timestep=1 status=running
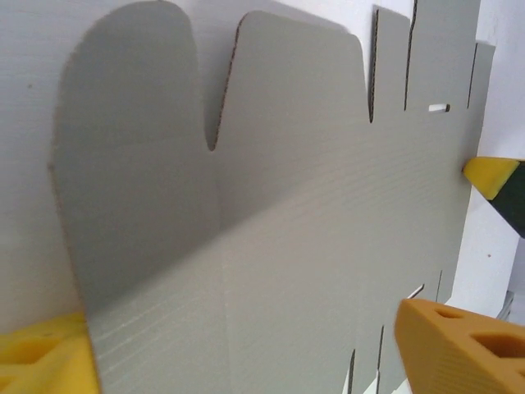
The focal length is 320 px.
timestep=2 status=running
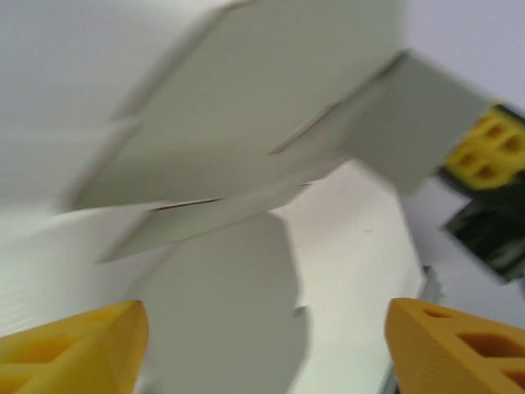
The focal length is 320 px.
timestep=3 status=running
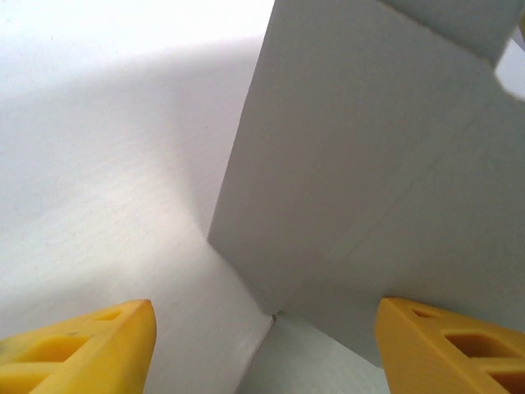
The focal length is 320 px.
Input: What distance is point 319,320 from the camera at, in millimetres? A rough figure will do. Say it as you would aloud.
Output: One hundred seventeen millimetres.
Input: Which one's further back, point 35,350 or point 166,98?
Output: Point 166,98.
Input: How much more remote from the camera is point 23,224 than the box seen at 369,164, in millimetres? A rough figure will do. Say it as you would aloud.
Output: Thirty-five millimetres.
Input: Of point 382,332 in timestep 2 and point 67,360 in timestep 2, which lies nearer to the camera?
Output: Point 67,360 in timestep 2.
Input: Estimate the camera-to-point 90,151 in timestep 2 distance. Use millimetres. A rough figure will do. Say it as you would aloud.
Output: Two hundred three millimetres.
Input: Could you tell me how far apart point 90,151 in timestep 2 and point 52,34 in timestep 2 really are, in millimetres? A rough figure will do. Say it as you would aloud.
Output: Eighty millimetres.
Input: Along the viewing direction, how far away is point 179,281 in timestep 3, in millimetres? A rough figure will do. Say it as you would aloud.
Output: One hundred nineteen millimetres.
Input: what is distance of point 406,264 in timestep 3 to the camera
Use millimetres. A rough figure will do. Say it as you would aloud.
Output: Eighty-one millimetres.
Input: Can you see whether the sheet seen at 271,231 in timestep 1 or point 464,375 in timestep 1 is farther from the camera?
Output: The sheet seen at 271,231 in timestep 1.
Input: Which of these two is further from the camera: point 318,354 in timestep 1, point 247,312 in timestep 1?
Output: Point 318,354 in timestep 1.
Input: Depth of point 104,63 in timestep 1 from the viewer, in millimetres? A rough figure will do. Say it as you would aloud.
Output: Seventy-six millimetres.
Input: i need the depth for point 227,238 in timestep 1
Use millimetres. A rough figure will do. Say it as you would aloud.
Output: One hundred seven millimetres.
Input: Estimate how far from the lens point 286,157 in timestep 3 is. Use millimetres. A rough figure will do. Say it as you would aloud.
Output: Eighty-three millimetres.
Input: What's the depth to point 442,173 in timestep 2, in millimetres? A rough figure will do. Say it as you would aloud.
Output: One hundred seventy-six millimetres.
